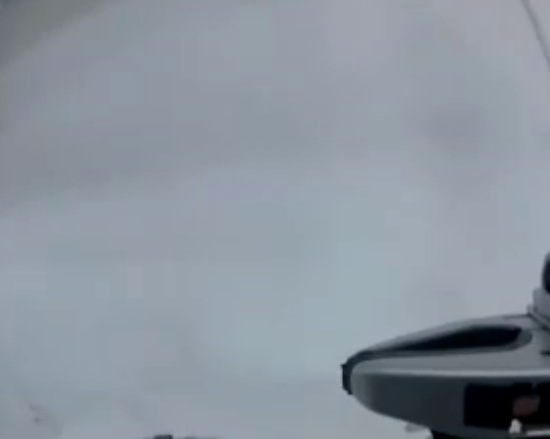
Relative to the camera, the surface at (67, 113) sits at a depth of 101.2 centimeters.
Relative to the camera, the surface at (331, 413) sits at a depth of 69.4 centimeters.
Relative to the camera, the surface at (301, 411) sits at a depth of 70.7 centimeters.
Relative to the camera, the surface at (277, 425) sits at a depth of 71.1 centimeters.
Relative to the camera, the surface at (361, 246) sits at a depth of 76.6 centimeters.
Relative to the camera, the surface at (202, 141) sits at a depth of 88.3 centimeters.
